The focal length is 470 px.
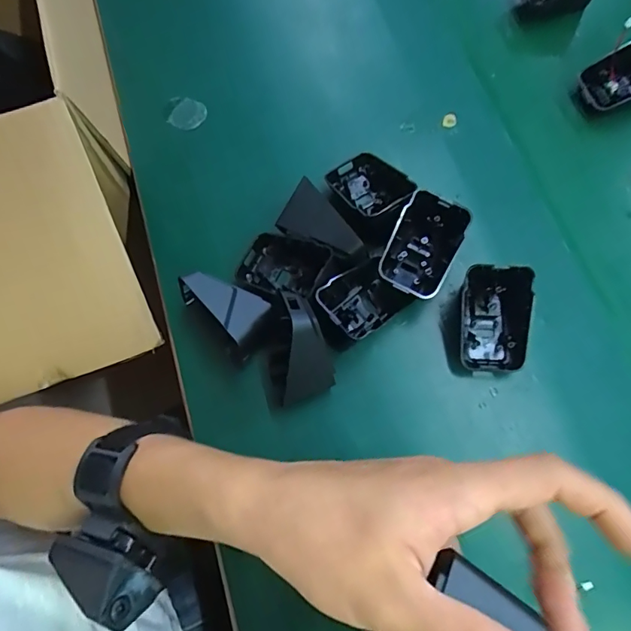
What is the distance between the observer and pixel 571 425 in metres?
0.322

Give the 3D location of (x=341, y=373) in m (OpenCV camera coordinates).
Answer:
(0.018, 0.041, 0.328)

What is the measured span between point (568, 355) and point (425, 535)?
8.44 inches

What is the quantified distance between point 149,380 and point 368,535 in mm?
234

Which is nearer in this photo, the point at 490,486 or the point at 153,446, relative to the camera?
the point at 490,486

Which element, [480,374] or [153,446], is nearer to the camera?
[153,446]

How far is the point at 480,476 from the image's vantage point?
0.598ft

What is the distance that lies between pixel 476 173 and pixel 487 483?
26.7cm

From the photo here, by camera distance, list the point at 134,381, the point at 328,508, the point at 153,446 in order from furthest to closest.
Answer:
the point at 134,381 > the point at 153,446 > the point at 328,508

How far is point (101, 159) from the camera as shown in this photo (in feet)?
1.227

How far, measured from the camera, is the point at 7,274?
1.272 feet

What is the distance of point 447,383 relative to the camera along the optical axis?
12.92 inches

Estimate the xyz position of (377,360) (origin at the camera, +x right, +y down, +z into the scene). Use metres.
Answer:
(0.044, 0.032, 0.334)

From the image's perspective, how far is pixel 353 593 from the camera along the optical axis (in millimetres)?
166

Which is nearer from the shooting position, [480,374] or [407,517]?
[407,517]

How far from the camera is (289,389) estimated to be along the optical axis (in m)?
0.291

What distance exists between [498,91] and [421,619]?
1.281 feet

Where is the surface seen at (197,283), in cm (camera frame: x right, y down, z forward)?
(-7.9, -2.2, 31.2)

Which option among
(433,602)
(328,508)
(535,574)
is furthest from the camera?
(535,574)

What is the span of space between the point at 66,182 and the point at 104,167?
0.041m

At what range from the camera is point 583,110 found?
40.0 centimetres

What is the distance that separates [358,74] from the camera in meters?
0.435

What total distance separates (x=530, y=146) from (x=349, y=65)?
18.4 cm
